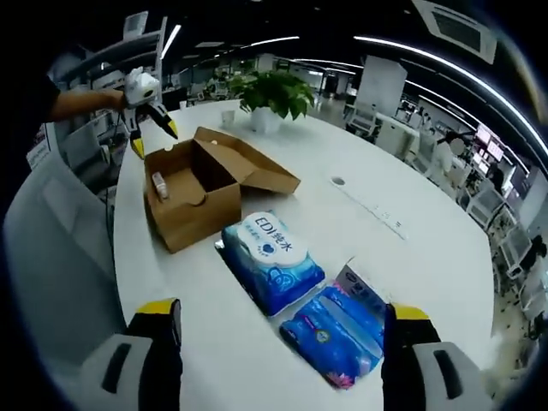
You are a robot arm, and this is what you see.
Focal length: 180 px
Camera-to-darker blue soft pack at (330, 330) range in centimeters?
Answer: 17.2 cm.
Where along the depth axis is the blue-and-white wipes pack at (270, 257), counting from the camera in centimeters?
Answer: 22.0 cm.
Which one is more distant from the lens: the small white carton at (364, 287) or the power strip at (381, 214)?
Answer: The power strip.
How much extra depth does point (363, 77) have over point (426, 256) in centimeters?
Answer: 332.1 cm.
Compare the depth of point (366, 83) and point (373, 113); which is closer to the camera?
Answer: Point (373, 113).
Let me know the depth of point (315, 72). Give it in centimeters.
Answer: 454.9 cm.
Is it the case that point (300, 169) lies farther from the camera than point (326, 331)?
Answer: Yes.
The power strip at (381, 214) from the darker blue soft pack at (330, 330), distance in centimeters?
Answer: 35.7 cm.
